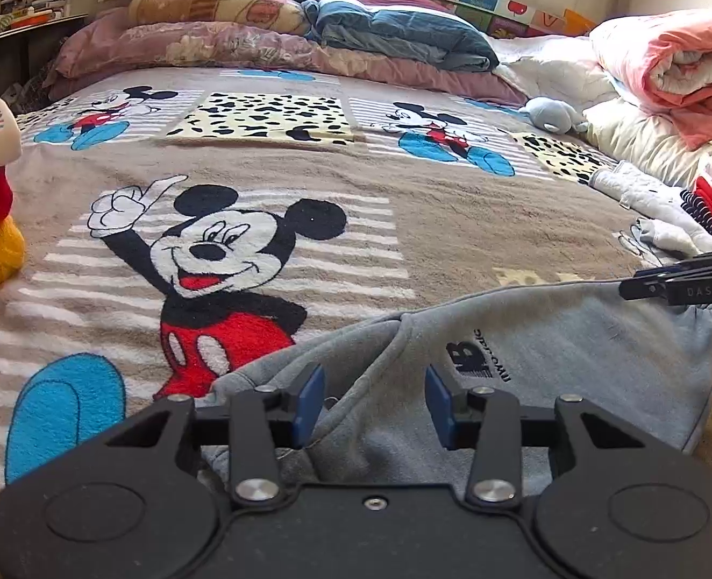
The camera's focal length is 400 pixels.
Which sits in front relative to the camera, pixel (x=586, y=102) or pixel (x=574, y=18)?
pixel (x=586, y=102)
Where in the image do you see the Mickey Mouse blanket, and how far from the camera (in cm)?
(x=428, y=223), 37.0 centimeters
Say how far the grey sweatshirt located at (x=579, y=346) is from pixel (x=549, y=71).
about 112.9 centimeters
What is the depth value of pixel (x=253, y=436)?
about 7.8 centimeters
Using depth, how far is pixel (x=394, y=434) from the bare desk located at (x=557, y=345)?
no bare desk in view
